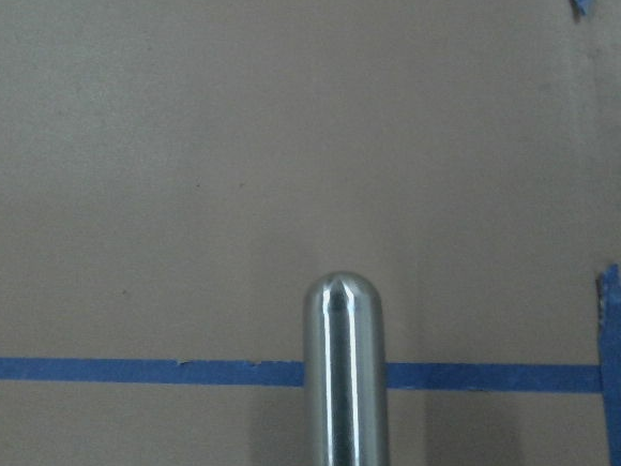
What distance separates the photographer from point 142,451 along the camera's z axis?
203mm

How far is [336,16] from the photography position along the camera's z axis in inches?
9.12

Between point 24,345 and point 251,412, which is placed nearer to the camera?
point 251,412

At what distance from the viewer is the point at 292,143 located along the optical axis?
221mm

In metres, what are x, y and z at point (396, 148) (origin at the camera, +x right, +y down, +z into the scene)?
(0.036, -0.036, 0.210)

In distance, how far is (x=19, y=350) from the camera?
0.23m

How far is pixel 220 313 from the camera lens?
21.0 centimetres

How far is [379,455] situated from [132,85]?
0.20 m

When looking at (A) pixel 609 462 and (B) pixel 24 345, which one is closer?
(A) pixel 609 462

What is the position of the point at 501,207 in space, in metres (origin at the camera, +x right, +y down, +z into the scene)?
(0.075, -0.010, 0.195)

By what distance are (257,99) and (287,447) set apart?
5.93 inches

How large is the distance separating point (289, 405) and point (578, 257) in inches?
4.86

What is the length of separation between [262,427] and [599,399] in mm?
123

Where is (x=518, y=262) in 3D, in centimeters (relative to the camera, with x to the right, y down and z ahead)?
(7.9, 1.1, 18.9)

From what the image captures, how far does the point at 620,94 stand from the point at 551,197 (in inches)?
1.97

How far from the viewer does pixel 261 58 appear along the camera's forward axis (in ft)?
0.77

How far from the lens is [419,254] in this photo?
198 millimetres

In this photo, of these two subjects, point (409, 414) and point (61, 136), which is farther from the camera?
point (61, 136)

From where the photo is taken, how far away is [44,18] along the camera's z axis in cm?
27.1

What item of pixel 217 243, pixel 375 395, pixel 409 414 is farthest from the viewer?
pixel 217 243

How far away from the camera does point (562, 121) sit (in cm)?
19.8

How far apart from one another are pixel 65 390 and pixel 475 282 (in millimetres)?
180

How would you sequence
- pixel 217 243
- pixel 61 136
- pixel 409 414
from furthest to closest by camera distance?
pixel 61 136 > pixel 217 243 > pixel 409 414
